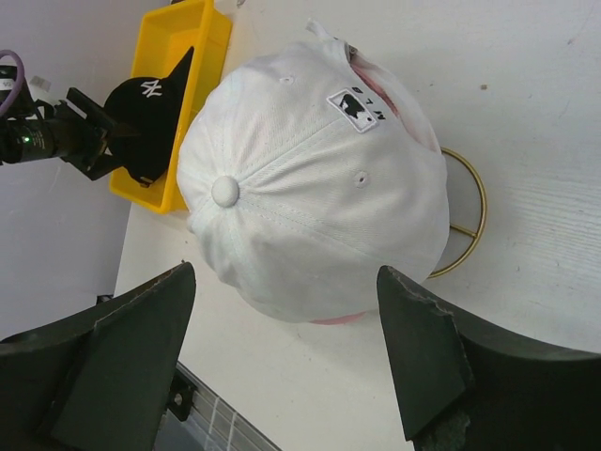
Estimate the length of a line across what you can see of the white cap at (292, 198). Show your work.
Physical span ~ 17.8 cm
Edge pixels: (203, 256), (423, 114)
Span in the image = sqrt((423 - 203)**2 + (256 - 114)**2) = 262 px
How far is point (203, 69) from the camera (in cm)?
61.8
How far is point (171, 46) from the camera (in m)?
0.782
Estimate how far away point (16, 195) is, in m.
0.720
